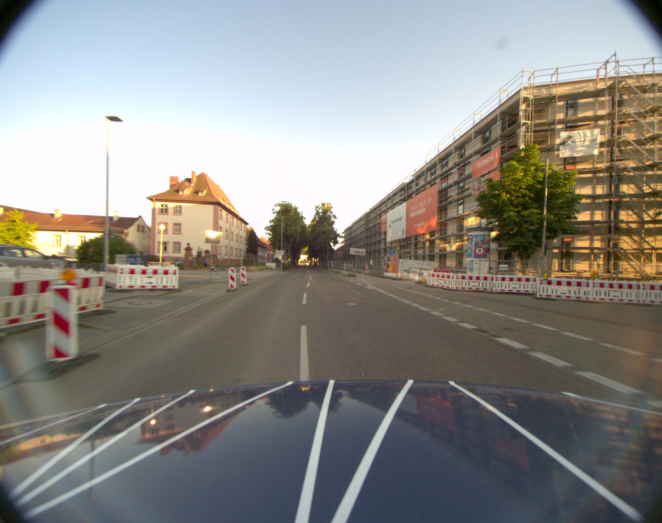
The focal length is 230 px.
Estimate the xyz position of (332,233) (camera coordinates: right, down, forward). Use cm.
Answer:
(10, -811, 6057)

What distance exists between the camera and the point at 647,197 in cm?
1747

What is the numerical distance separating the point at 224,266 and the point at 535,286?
40.8 meters

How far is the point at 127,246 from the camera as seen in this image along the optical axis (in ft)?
49.3

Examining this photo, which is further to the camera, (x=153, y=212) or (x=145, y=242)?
(x=145, y=242)

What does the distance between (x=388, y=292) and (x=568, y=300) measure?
8.61 m

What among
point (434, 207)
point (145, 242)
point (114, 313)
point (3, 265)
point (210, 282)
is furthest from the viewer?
point (145, 242)

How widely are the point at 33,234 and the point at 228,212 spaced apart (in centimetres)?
2729

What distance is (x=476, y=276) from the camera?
1422cm

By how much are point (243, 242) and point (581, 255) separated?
197 ft

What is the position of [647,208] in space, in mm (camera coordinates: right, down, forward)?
(24261, -4284, 17906)

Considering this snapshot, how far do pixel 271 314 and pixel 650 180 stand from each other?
2947cm

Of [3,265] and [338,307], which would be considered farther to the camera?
[3,265]

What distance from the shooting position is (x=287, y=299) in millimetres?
10352

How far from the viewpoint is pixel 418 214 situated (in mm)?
34504

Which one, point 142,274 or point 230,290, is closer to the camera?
point 142,274

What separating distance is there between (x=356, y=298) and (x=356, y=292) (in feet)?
7.27

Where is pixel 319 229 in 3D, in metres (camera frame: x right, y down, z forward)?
(-2.86, -7.48, 50.40)

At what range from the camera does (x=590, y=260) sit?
18637 millimetres

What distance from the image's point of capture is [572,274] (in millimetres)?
18000

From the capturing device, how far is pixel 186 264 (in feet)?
103

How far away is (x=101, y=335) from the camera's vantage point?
517cm

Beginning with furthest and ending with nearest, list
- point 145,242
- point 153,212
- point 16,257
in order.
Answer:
point 145,242 > point 153,212 > point 16,257
